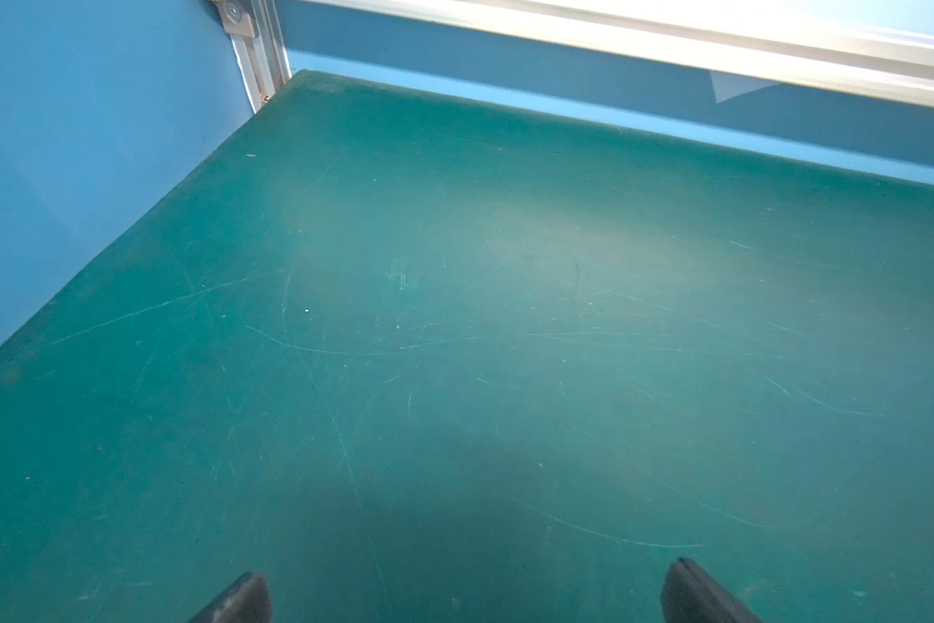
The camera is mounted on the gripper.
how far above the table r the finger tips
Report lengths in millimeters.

56

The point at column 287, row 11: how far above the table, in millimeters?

43

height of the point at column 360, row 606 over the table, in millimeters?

0

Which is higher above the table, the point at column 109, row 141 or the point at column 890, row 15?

point at column 890, row 15

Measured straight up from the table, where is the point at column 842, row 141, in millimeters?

21

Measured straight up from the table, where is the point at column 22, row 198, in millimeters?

18

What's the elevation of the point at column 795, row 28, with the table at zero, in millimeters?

87

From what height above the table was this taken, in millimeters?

162

